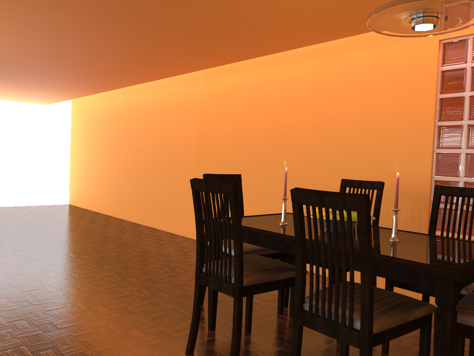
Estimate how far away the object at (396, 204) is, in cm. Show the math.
Edge pixels: (397, 172), (396, 242)
Real span ≈ 29.5 cm
Span in pixels = √((397 - 396)² + (242 - 172)²) = 70 px
Focal length ≈ 410 px
Depth = focal length × real span / span in pixels = 410 × 29.5 / 70 = 172.8 cm
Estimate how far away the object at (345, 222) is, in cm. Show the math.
Edge pixels: (306, 216), (375, 217)
Real span ≈ 32.5 cm
Span in pixels = √((375 - 306)² + (217 - 216)²) = 69 px
Depth = focal length × real span / span in pixels = 410 × 32.5 / 69 = 193.1 cm
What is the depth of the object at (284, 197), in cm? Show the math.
Edge pixels: (285, 166), (285, 225)
Real span ≈ 29.7 cm
Span in pixels = 225 - 166 = 59 px
Depth = focal length × real span / span in pixels = 410 × 29.7 / 59 = 206.4 cm
